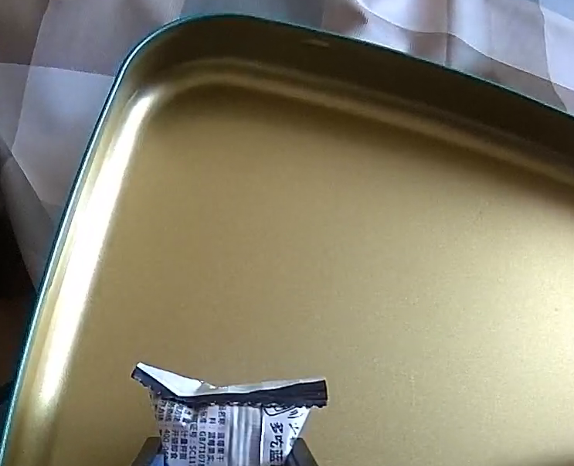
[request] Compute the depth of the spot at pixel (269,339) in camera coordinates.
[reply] about 18.7 centimeters
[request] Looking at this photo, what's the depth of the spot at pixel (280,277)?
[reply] about 19.6 centimeters
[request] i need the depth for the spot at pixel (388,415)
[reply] about 18.5 centimeters
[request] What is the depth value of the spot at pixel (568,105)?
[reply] about 26.5 centimeters
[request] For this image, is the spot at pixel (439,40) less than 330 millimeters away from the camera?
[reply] yes
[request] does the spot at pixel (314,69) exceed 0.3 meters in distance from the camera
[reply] no
